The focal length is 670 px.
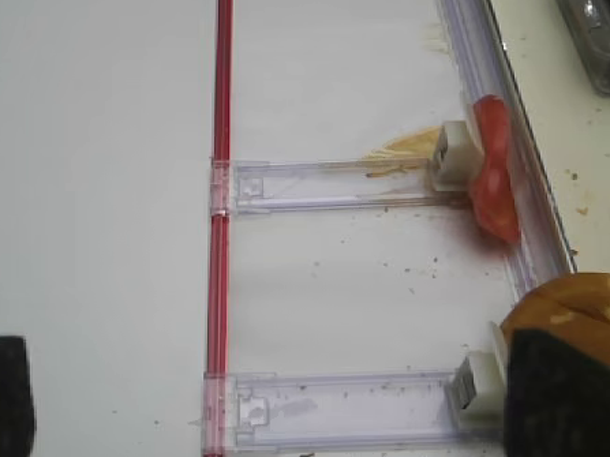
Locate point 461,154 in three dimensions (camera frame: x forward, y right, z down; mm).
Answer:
(370, 85, -40)

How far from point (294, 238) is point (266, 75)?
0.439 feet

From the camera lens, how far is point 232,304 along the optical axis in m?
0.364

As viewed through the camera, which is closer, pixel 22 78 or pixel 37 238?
pixel 37 238

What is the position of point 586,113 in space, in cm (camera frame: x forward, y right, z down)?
(43.7, 17.7, -7.2)

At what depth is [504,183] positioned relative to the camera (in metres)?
0.361

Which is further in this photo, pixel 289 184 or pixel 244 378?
pixel 289 184

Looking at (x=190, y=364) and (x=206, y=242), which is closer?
(x=190, y=364)

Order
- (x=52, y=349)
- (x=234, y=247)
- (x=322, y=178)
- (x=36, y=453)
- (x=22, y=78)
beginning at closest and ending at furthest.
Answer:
1. (x=36, y=453)
2. (x=52, y=349)
3. (x=234, y=247)
4. (x=322, y=178)
5. (x=22, y=78)

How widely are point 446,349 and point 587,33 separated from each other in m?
0.232

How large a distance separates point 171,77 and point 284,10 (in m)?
0.103

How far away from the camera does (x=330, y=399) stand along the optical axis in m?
0.336

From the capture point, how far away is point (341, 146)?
425 millimetres

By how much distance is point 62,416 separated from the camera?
0.330m

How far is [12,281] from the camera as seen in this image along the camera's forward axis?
37.1cm

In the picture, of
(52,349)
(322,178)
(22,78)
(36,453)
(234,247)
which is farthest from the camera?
(22,78)

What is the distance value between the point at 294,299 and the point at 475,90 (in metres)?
0.194

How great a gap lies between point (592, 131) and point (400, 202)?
13.2cm

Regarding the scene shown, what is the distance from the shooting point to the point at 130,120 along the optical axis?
438 mm

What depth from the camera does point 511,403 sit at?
0.396 feet

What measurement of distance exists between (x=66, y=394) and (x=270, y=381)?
0.343ft

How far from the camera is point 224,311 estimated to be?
36.2 cm

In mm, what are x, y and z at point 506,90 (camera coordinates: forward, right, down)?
(446, 131, -90)
